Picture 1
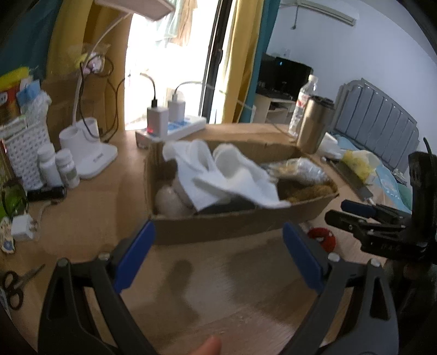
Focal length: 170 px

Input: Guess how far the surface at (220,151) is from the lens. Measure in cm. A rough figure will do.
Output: approx. 22 centimeters
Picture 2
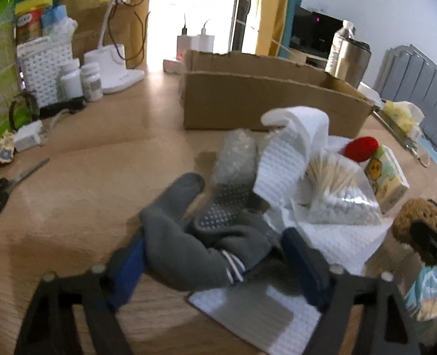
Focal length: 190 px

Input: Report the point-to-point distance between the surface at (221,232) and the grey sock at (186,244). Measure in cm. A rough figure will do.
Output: approx. 2 centimeters
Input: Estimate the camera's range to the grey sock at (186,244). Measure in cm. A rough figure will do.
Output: approx. 9 centimeters
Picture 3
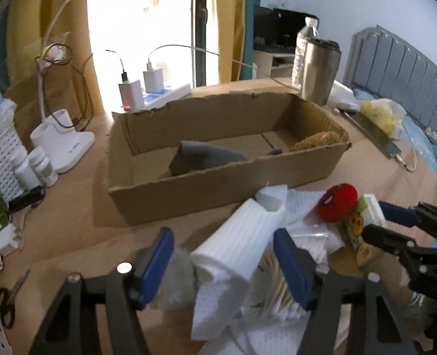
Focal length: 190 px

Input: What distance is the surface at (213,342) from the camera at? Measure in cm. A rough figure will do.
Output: approx. 10 centimeters
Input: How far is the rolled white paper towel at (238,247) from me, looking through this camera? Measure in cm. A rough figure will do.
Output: approx. 10 centimeters
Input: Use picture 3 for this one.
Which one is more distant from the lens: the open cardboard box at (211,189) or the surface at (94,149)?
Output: the surface at (94,149)
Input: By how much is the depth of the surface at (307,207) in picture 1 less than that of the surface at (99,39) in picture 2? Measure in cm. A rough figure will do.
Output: 5 centimeters
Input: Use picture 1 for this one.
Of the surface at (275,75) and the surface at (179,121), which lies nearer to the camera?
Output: the surface at (179,121)
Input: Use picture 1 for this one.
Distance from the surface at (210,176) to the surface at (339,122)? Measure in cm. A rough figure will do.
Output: approx. 222 centimeters
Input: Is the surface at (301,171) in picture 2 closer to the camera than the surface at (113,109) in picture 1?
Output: yes
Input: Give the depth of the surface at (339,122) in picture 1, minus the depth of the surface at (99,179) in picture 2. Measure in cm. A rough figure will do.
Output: 148 centimeters
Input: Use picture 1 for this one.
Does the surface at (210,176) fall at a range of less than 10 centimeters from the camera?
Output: no
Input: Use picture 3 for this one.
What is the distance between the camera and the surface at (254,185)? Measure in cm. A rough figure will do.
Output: approx. 18 centimeters
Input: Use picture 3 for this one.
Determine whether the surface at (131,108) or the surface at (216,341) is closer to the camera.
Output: the surface at (216,341)
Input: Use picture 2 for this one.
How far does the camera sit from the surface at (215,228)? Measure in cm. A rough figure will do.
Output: approx. 11 centimeters
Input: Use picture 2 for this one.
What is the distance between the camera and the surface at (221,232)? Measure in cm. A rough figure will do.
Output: approx. 10 centimeters
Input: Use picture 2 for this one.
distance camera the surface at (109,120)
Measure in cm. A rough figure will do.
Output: approx. 21 centimeters
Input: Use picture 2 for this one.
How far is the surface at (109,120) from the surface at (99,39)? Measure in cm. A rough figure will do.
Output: approx. 20 centimeters
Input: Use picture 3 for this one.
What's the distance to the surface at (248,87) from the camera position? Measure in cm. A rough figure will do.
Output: approx. 45 centimeters
